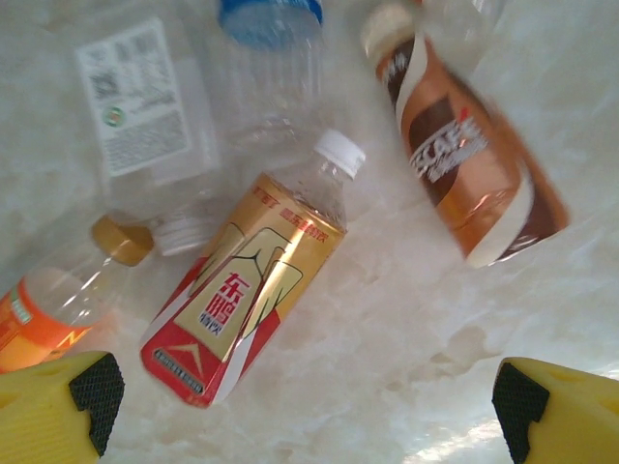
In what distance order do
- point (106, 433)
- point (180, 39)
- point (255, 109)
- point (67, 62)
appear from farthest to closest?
point (67, 62), point (255, 109), point (180, 39), point (106, 433)

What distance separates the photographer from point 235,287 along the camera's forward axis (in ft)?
0.700

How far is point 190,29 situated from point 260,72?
0.056 metres

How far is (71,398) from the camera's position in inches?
3.00

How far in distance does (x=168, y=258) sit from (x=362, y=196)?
0.153 meters

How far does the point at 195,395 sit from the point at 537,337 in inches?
8.60

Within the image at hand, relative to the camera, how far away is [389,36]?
226mm

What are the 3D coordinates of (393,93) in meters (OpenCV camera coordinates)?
(0.055, -0.086, 0.230)

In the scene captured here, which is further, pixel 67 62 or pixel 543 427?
pixel 67 62

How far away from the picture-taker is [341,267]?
267 millimetres

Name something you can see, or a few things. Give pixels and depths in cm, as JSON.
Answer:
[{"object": "white label", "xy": [145, 106], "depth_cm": 23.4}]

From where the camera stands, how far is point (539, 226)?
0.613ft

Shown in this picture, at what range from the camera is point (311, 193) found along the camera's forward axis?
21.8cm

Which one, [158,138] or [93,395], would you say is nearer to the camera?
[93,395]

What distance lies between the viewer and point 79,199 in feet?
0.993

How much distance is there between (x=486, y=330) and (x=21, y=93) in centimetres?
40.1

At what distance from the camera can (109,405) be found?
90mm

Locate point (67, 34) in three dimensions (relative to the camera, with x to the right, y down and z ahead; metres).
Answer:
(-0.188, -0.160, 0.300)
